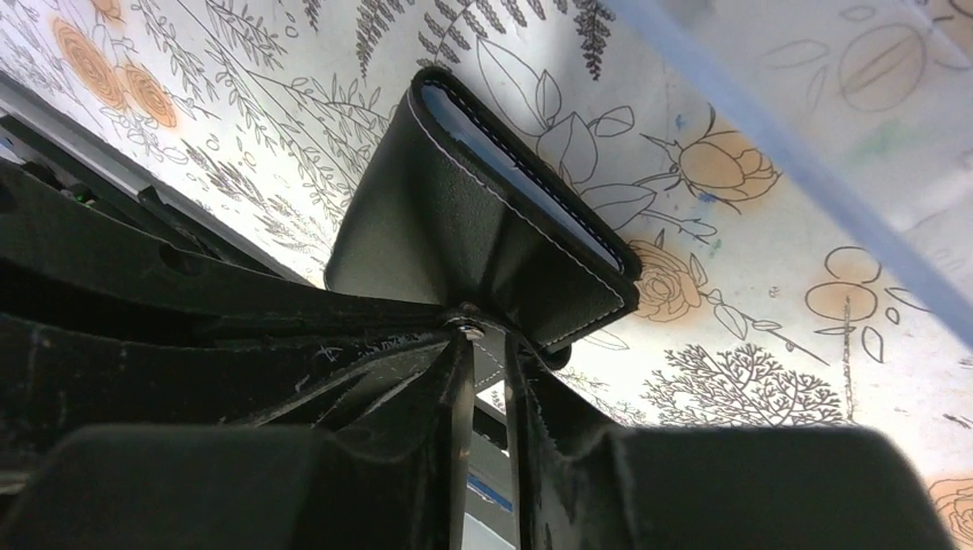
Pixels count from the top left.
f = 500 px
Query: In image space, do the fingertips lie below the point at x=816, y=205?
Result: Yes
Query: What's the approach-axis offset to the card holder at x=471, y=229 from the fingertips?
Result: Around 0.8 centimetres
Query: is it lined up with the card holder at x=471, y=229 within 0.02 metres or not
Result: No
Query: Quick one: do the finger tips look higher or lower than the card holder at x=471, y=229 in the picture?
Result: Lower
